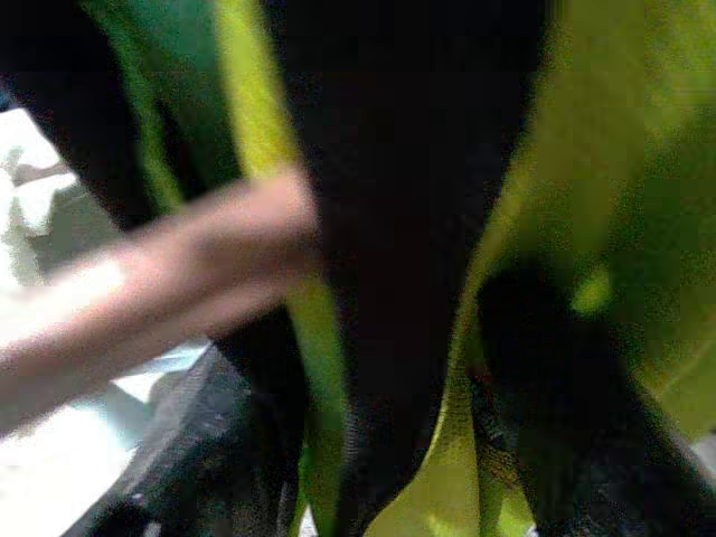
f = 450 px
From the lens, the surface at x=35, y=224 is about 30.2 centimetres away.
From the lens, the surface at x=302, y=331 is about 6.3 centimetres away.
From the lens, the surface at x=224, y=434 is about 5.5 centimetres away.
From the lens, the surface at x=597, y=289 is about 8.1 centimetres away.
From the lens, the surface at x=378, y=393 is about 6.7 centimetres away.
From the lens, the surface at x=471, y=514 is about 11.2 centimetres away.
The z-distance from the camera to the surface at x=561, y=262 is 8.2 centimetres.
